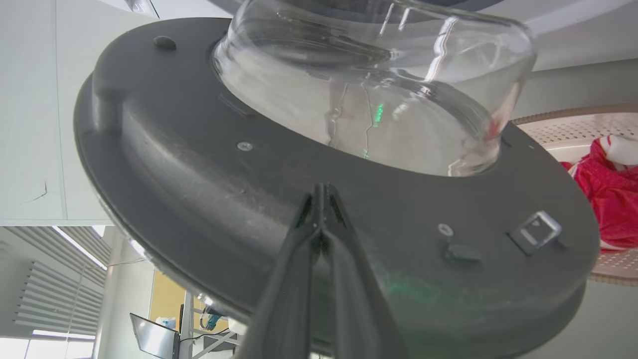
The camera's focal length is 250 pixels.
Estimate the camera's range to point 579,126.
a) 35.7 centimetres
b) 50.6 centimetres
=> a) 35.7 centimetres
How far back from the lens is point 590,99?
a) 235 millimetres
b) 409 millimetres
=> b) 409 millimetres
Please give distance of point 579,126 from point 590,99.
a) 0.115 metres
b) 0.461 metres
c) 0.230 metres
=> a) 0.115 metres
